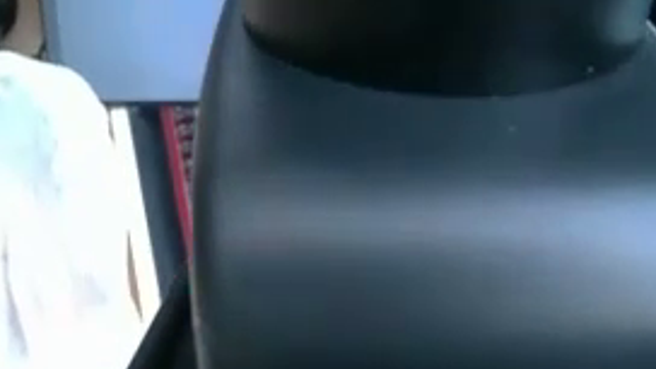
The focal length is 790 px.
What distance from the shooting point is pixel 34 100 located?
27.03 inches

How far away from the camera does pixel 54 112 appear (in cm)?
70.5

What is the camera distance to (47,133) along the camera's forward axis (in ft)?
2.37

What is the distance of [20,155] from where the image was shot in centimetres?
73.5

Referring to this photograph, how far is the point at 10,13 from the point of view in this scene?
1.12 metres

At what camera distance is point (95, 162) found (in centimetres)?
73.8

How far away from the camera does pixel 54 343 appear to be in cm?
70.3
